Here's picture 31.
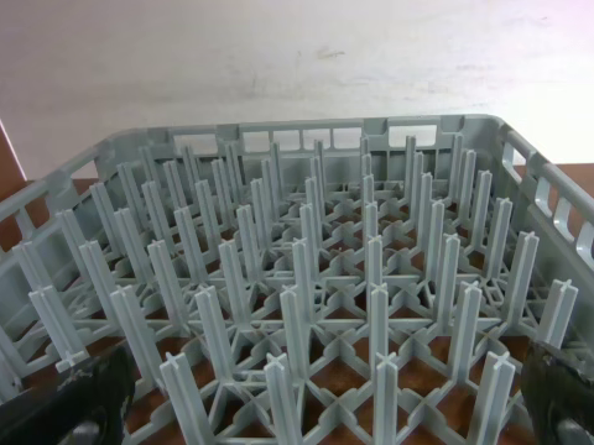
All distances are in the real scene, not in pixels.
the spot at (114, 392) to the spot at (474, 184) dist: 48 centimetres
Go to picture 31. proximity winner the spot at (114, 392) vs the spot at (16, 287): the spot at (114, 392)
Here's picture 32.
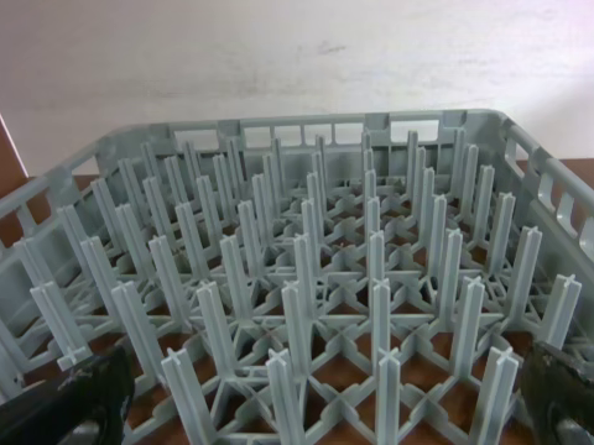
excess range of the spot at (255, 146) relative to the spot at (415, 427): 33 centimetres
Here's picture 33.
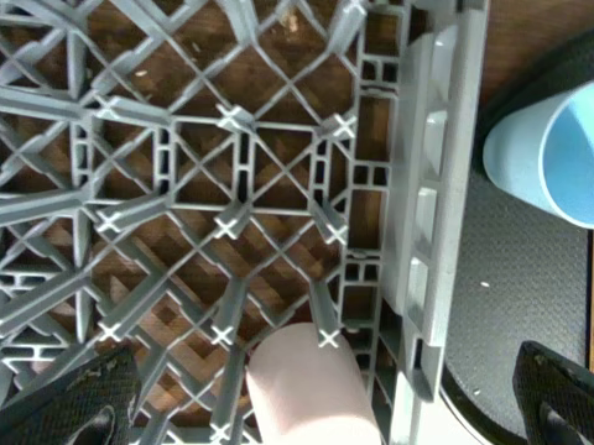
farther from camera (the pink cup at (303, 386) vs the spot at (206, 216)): the spot at (206, 216)
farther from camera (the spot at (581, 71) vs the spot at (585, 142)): the spot at (581, 71)
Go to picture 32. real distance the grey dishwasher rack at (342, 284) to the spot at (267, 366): 15 centimetres
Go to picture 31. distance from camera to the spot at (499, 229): 33 centimetres
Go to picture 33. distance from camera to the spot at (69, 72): 25 centimetres
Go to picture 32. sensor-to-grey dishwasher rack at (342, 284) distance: 34 centimetres
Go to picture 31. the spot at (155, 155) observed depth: 55 centimetres
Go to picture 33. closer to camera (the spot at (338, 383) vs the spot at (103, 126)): the spot at (338, 383)
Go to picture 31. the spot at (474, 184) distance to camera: 49 centimetres
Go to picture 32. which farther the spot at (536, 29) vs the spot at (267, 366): the spot at (536, 29)
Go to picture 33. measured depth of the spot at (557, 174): 23 centimetres
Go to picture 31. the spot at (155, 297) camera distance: 37 centimetres
